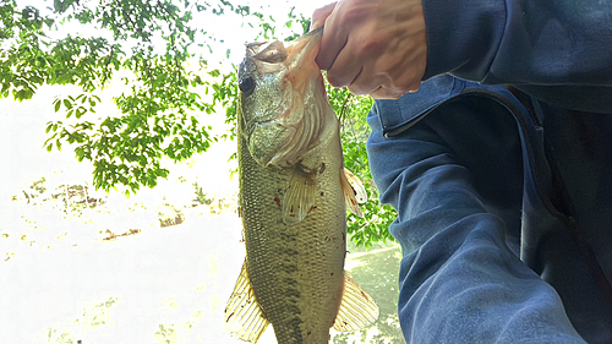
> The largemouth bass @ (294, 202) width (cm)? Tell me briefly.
Side to side, the width of the largemouth bass @ (294, 202) is about 12.6cm.
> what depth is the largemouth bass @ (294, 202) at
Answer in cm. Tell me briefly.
The distance between the lens and the largemouth bass @ (294, 202) is 48.9cm.
